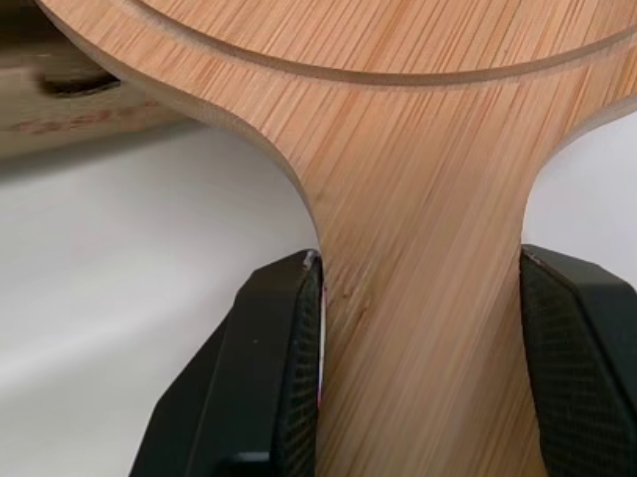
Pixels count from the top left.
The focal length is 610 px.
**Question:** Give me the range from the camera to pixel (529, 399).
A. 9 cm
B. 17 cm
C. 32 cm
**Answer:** A

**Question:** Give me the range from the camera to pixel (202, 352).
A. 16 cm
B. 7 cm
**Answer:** B

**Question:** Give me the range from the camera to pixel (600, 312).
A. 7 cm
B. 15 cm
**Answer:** A

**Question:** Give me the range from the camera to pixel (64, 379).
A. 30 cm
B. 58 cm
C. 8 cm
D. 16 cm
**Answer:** D

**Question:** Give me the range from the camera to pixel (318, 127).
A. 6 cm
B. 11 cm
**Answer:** B

